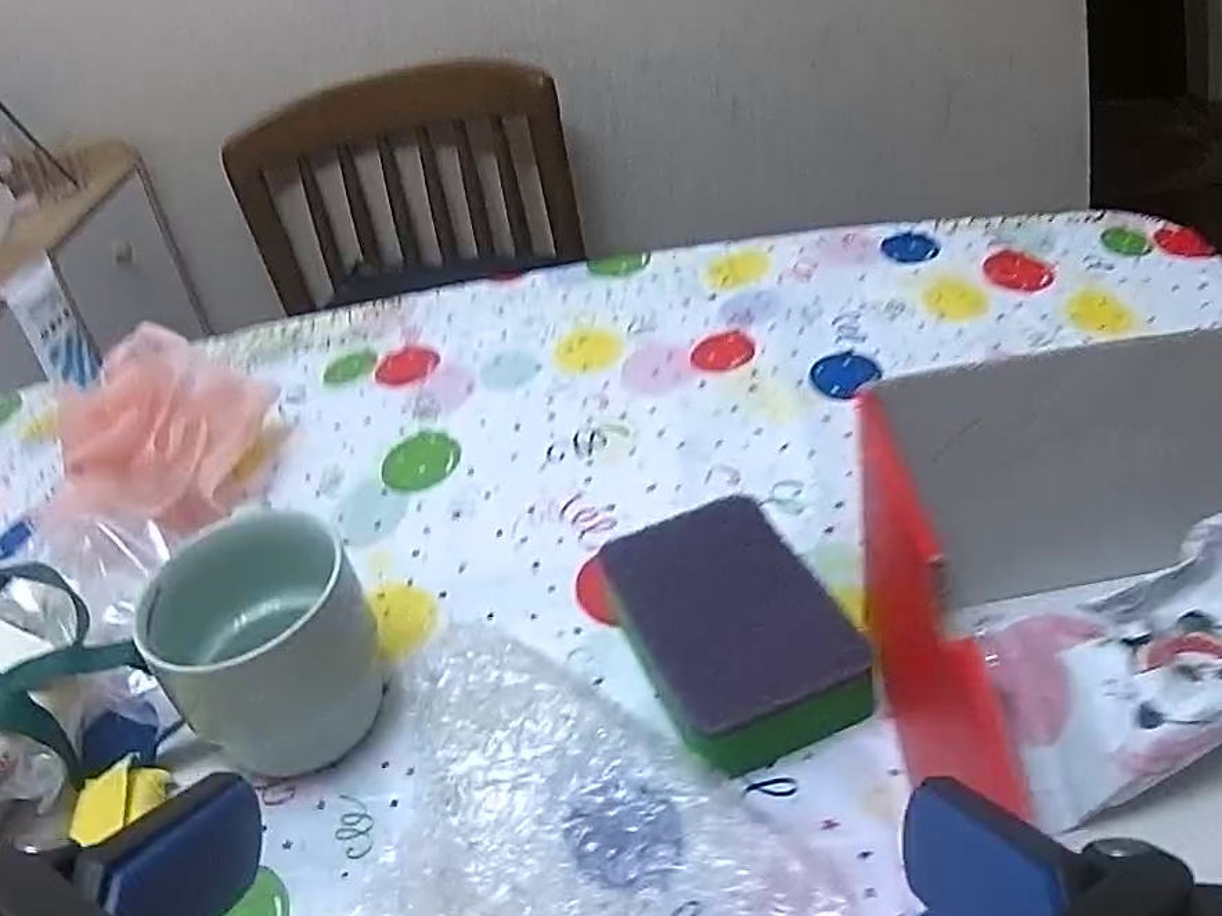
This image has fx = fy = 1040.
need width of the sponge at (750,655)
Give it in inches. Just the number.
2.8
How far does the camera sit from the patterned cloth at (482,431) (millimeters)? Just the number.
544
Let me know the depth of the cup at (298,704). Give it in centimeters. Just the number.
35.1
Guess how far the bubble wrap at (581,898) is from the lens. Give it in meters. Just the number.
0.318
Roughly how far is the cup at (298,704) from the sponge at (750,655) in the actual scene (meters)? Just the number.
0.158
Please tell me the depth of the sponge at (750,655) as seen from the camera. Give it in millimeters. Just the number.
347
